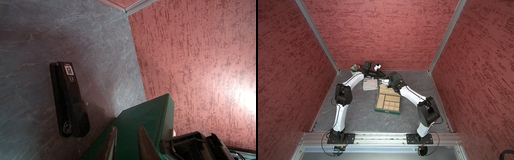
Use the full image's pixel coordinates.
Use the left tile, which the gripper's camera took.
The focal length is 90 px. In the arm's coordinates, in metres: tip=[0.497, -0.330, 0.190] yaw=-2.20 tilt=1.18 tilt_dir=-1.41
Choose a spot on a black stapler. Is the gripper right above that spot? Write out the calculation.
Black stapler: pixel (69, 100)
Going straight down, the gripper lands at: (52, 117)
Offset right in the image ≈ 0.004 m
Offset up in the image ≈ 0.032 m
Image right, in the arm's axes = (cos(yaw), sin(yaw)) = (cos(-2.20), sin(-2.20)) = (-0.589, -0.808)
Image up, in the arm's axes = (-sin(yaw), cos(yaw)) = (0.808, -0.589)
Move = offset right × image right + offset up × image up = 0.004 × (-0.589, -0.808) + 0.032 × (0.808, -0.589) = (0.024, -0.022) m
Goal = tip + move = (0.497, -0.330) + (0.024, -0.022) = (0.521, -0.352) m
Distance to move = √(0.024² + (-0.022)²) = 0.033 m
Lined up (within 0.02 m)? 0.033 ≥ 0.02, so no
